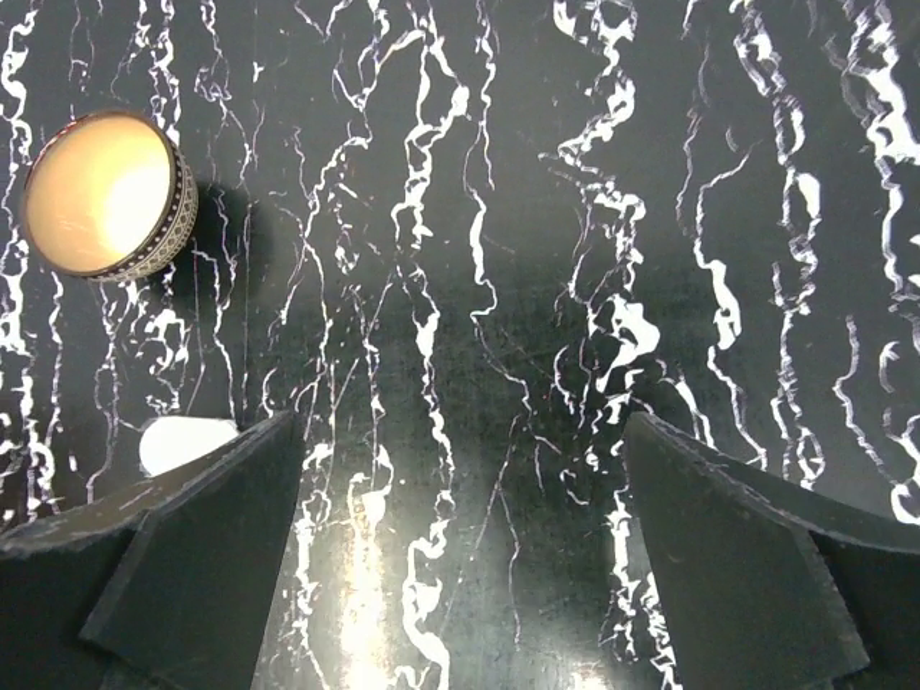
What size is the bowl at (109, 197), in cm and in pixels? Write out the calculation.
Physical size: about 11.3 cm
Edges: (23, 195), (197, 195)
Size in pixels = 197 - 23 = 174 px
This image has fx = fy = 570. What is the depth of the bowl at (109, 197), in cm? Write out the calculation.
Distance = focal length * physical size / size in pixels = 570 * 11.3 / 174 = 37.0 cm
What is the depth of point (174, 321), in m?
0.391
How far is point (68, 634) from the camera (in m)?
0.063
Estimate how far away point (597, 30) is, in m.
0.370
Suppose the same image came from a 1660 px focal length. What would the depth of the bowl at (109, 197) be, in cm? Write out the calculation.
Distance = focal length * physical size / size in pixels = 1660 * 11.3 / 174 = 107.8 cm
